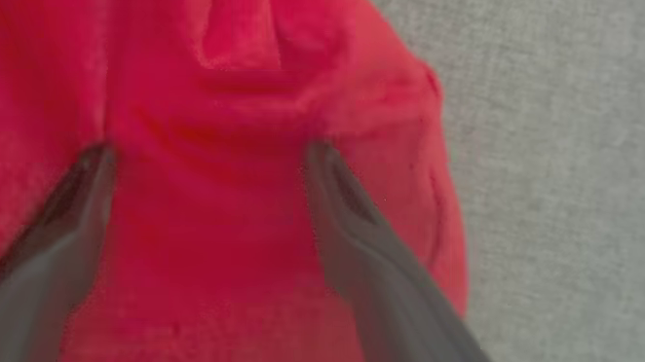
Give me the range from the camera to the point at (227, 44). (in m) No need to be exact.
0.10 m

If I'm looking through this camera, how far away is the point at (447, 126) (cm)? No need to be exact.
12 cm

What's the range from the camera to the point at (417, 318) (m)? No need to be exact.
0.07 m

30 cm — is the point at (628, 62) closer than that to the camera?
yep

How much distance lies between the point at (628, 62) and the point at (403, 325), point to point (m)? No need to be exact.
0.10 m

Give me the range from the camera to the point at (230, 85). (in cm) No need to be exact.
10 cm

